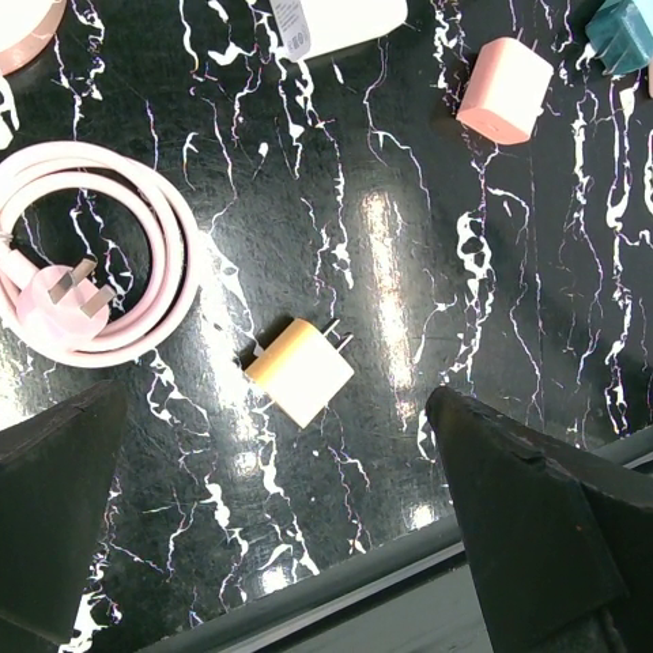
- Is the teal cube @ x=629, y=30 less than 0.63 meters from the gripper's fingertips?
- Yes.
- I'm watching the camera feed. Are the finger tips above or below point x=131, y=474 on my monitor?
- Above.
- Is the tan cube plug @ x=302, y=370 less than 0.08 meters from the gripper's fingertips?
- No.
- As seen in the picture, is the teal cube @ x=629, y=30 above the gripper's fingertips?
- Yes.
